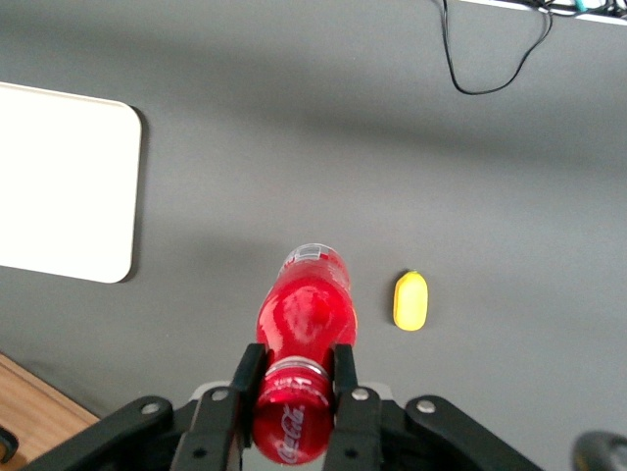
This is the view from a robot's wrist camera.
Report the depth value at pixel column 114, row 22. 0.515 m
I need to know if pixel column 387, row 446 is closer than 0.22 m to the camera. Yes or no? yes
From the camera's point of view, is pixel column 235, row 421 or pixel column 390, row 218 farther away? pixel column 390, row 218
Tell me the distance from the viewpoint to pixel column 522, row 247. 0.557 m
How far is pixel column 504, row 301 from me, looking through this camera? 0.571 m
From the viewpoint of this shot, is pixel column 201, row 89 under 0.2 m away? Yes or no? no
